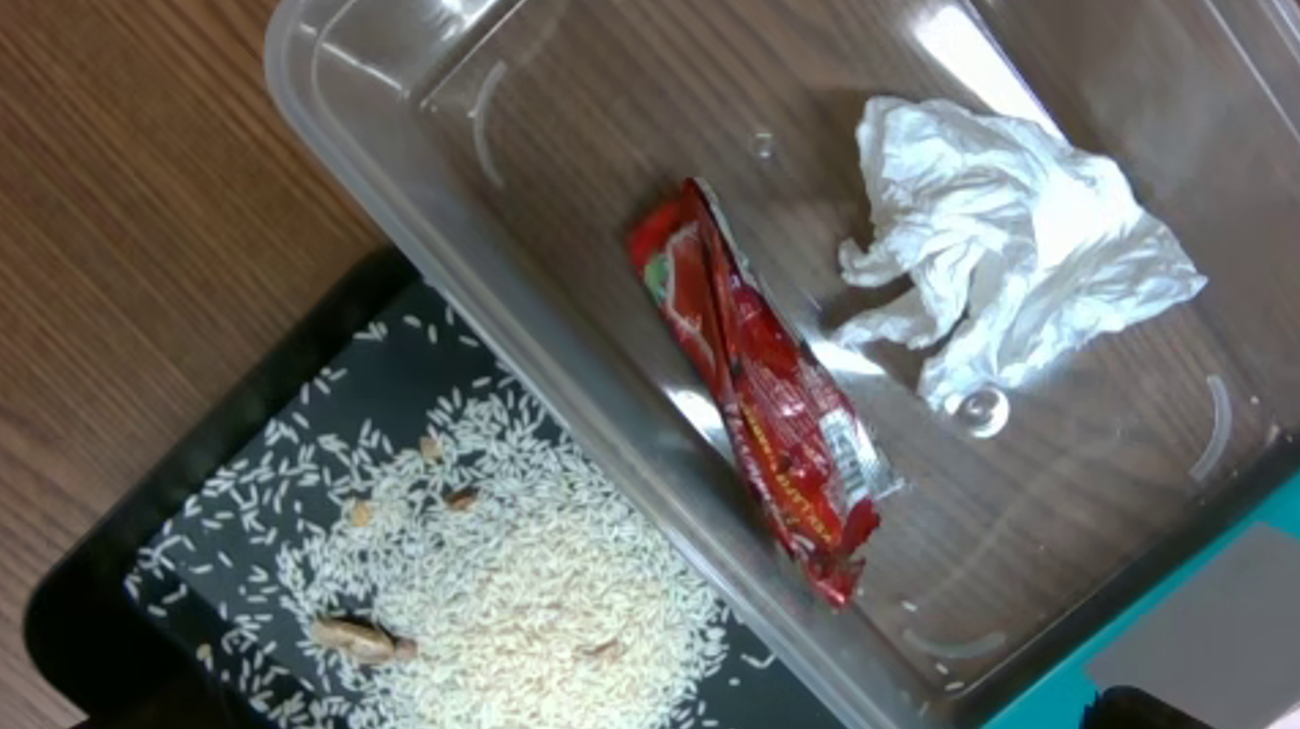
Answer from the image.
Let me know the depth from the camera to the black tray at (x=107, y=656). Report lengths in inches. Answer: 11.6 in.
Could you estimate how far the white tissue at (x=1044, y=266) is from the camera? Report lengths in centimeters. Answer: 25.8 cm.
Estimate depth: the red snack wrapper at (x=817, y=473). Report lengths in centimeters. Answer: 28.4 cm.
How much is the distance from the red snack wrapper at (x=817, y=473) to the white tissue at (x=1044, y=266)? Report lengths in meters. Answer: 0.092 m.
